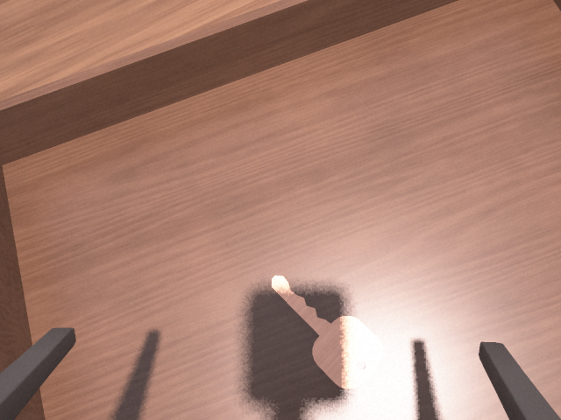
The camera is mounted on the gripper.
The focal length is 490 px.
left/right shift for the tray seen at column 341, row 194 = 2.1 cm to the right
the key seen at column 337, row 341 axial distance ahead of gripper = 7.9 cm
jaw tips to the tray seen at column 341, row 194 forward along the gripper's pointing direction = 12.3 cm
end effector lateral offset to pixel column 224, row 321 = 3.2 cm to the left
TCP correction for pixel column 193, row 1 = 6.5 cm to the left, 9.8 cm up
